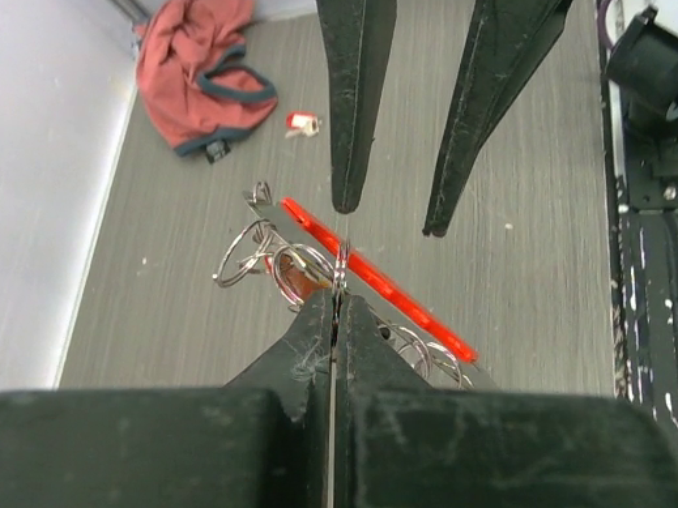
**Question:** i need the depth for the surface at column 204, row 33
Give it in mm. Digits only.
**Answer:** 764

**Question:** Report the depth value at the surface at column 532, row 93. Give it in mm. Digits only.
**Answer:** 587

**Question:** Given the surface at column 128, row 413 and the surface at column 459, row 157, return the one farther from the camera.
**Answer:** surface at column 459, row 157

